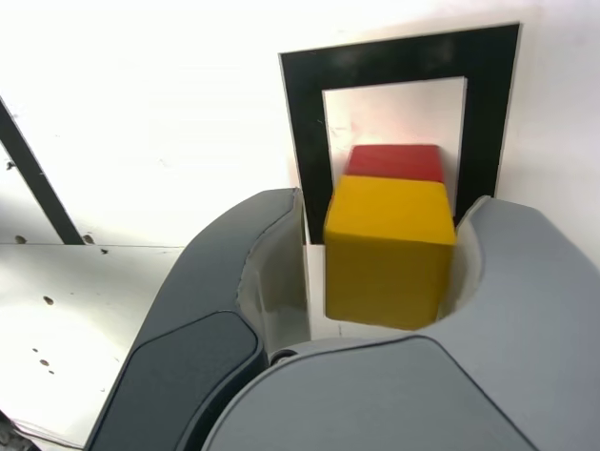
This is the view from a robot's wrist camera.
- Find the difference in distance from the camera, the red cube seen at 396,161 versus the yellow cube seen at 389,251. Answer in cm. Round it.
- It's 5 cm deeper.
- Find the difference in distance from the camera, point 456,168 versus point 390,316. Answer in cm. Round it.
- It's 6 cm deeper.
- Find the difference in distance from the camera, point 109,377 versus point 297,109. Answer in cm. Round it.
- It's 20 cm deeper.
